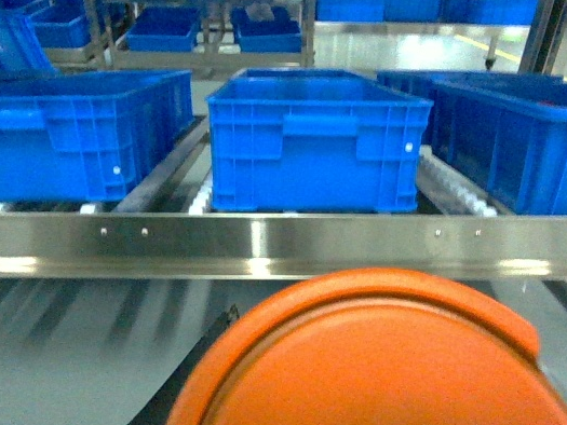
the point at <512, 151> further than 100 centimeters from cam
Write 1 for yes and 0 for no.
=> 0
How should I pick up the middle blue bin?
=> Grip opposite sides and keep it level.
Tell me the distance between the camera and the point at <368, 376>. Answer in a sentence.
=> The estimated depth of the point at <368, 376> from the camera is 7.8 centimeters.
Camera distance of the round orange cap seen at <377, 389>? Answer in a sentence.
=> The distance between the lens and the round orange cap seen at <377, 389> is 7.6 centimeters.
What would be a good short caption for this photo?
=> Blue bins on metal shelving
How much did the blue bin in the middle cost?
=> The photo doesn't show what the bin cost, so I can't tell.
